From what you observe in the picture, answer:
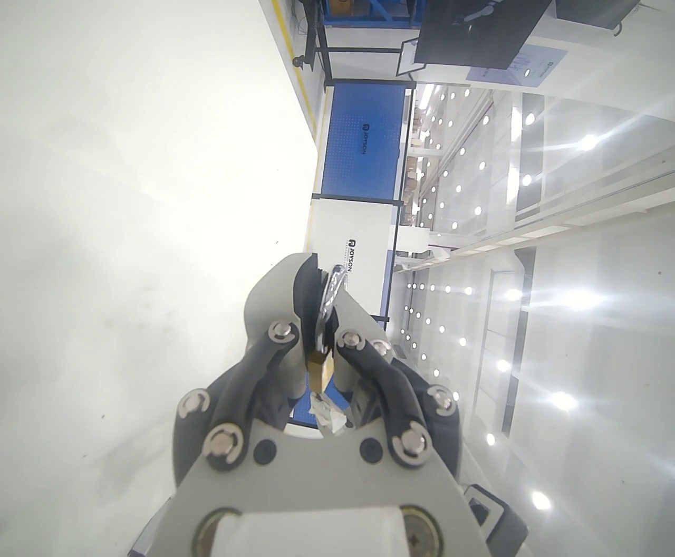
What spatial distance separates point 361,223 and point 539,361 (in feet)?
12.092

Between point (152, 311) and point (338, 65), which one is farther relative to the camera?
point (338, 65)

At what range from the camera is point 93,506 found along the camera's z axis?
174 mm

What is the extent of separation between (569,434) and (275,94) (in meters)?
5.020

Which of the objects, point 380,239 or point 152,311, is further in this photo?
point 380,239

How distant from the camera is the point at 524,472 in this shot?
11.980 feet

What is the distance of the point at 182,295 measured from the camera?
0.244 metres

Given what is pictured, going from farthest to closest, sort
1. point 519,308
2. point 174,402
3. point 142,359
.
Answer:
point 519,308
point 174,402
point 142,359

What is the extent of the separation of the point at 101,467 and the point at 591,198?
514.4 cm

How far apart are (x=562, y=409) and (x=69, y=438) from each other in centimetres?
507.1

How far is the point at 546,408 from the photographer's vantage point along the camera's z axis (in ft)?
11.726

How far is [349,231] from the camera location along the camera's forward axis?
3.085 meters

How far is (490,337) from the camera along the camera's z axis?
4.996 m

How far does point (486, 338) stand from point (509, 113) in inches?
165.39

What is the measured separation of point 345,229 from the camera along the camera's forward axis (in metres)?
3.093

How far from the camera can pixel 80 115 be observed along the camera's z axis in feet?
0.434

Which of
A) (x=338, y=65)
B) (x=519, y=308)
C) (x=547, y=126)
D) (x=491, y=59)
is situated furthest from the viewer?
(x=519, y=308)

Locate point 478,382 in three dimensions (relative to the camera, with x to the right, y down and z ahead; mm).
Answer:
(3114, 2155, 5087)

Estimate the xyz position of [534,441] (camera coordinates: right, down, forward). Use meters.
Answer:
(3.192, 2.513, 3.618)

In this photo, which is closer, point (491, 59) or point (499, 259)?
point (491, 59)

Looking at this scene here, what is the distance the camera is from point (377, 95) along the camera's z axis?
3.030 metres

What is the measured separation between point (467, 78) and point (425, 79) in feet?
1.554

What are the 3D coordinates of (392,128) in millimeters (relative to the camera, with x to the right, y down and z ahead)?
(795, -1826, 3020)
